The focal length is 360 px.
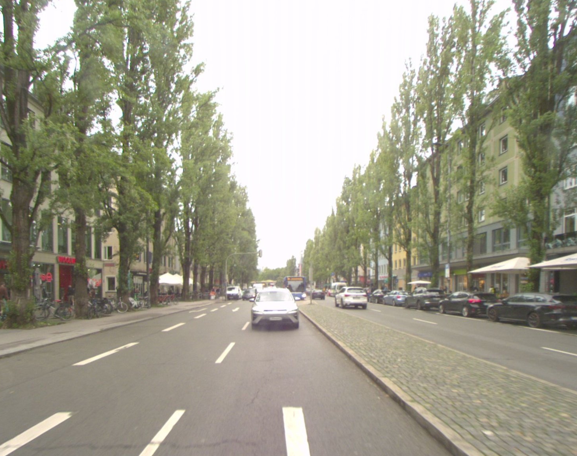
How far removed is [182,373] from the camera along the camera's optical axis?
22.0 feet

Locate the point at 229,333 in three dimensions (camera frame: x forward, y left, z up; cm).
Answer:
(1294, 225, -395)

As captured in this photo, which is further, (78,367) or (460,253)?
(460,253)

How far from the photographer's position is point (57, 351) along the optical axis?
9.62m

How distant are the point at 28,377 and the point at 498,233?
39406mm

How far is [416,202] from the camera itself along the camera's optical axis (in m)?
36.2

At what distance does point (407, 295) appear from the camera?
3043 cm

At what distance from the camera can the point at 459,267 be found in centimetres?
4233

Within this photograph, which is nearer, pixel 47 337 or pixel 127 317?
pixel 47 337

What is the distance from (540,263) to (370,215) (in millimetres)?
30396

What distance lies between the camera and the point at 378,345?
8.74m

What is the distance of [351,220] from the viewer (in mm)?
70090

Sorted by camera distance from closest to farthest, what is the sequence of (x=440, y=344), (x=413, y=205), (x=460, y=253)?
(x=440, y=344) → (x=413, y=205) → (x=460, y=253)

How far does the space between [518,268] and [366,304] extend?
12577 millimetres

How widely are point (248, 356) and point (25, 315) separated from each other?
37.4ft

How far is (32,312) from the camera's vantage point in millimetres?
14307

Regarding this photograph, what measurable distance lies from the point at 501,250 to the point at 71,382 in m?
34.1

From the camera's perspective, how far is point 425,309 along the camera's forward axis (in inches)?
985

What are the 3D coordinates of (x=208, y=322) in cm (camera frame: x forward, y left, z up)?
(1695, 394, -462)

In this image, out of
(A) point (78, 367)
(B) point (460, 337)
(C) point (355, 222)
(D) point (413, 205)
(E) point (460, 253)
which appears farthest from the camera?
(C) point (355, 222)

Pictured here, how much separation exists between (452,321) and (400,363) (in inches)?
464

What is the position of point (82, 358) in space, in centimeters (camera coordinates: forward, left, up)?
(840, 520, -325)

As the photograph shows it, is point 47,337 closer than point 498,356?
No
